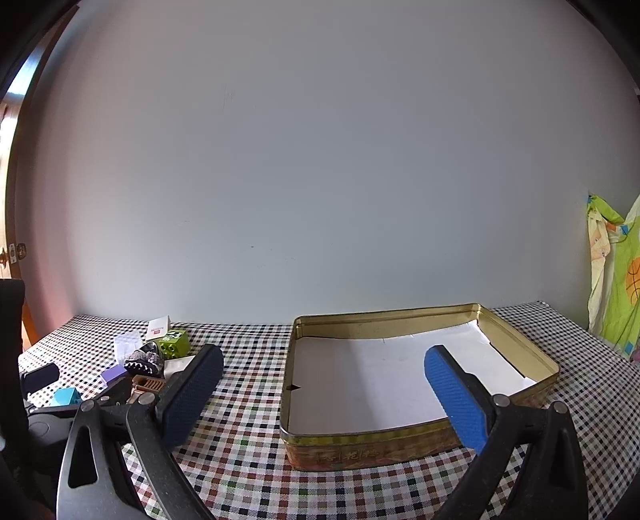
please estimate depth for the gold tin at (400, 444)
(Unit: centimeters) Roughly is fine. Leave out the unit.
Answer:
14
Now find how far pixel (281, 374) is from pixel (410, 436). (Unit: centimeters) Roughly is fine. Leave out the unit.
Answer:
18
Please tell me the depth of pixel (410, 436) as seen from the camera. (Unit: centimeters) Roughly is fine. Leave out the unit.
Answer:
14
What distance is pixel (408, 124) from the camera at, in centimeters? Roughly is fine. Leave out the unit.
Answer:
32
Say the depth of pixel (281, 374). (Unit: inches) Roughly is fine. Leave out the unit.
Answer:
11
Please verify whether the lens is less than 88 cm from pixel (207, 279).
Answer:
Yes.
